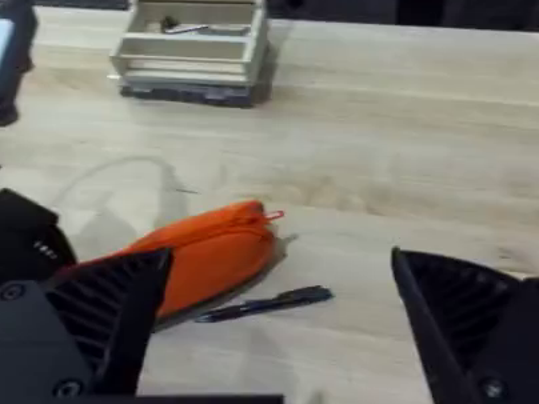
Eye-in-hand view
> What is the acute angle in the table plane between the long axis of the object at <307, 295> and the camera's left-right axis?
approximately 11°
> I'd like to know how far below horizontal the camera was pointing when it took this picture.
approximately 58°
